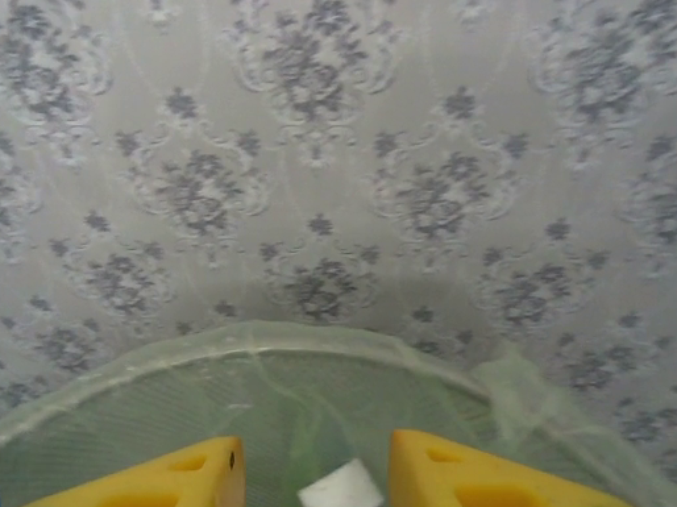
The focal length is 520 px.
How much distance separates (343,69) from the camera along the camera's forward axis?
8.05 inches

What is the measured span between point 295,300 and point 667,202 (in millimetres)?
191

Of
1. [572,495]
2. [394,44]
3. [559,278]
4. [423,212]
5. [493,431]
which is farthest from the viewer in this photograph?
[559,278]

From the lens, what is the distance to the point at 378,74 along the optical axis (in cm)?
20.6

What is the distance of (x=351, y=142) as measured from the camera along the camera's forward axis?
0.743 feet

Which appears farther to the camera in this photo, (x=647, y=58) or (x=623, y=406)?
(x=623, y=406)

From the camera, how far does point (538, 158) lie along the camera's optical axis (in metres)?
0.230

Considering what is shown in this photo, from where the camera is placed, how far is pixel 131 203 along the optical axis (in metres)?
0.252

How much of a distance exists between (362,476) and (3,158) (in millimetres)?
218

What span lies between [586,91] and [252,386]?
0.573ft

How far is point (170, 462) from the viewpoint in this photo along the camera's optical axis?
0.076 m

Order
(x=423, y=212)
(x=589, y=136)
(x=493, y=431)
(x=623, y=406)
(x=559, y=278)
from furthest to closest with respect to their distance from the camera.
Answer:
(x=623, y=406) → (x=559, y=278) → (x=423, y=212) → (x=589, y=136) → (x=493, y=431)

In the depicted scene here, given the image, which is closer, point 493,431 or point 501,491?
point 501,491

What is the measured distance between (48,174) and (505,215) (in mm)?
221

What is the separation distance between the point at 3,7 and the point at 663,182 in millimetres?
283

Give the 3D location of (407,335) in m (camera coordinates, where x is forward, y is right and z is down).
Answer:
(0.313, 0.041, 0.049)

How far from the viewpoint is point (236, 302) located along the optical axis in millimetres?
298

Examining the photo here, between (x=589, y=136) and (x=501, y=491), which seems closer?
(x=501, y=491)

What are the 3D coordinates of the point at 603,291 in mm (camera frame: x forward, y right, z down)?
(284, 143, 21)

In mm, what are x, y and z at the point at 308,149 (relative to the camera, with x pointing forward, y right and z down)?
(229, -13, -46)

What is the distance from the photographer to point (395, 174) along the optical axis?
0.778ft

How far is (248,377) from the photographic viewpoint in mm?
191

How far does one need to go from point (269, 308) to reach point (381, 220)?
0.299ft
